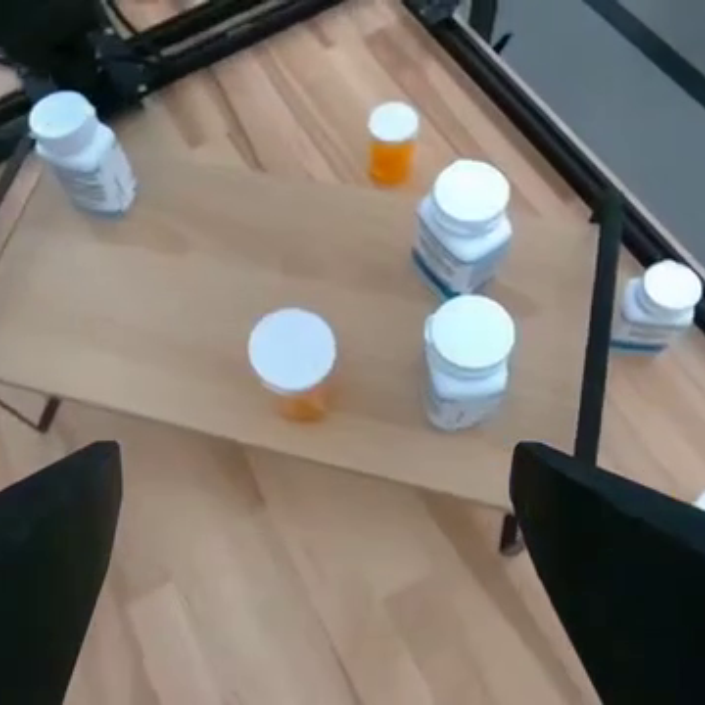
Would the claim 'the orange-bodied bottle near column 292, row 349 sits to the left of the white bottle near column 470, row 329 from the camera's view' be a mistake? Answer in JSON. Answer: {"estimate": "no"}
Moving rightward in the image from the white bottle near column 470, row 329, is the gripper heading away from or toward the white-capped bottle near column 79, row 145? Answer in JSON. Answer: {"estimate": "away from"}
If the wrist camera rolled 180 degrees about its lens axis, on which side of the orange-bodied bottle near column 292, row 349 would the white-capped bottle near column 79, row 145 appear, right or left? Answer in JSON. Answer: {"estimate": "right"}
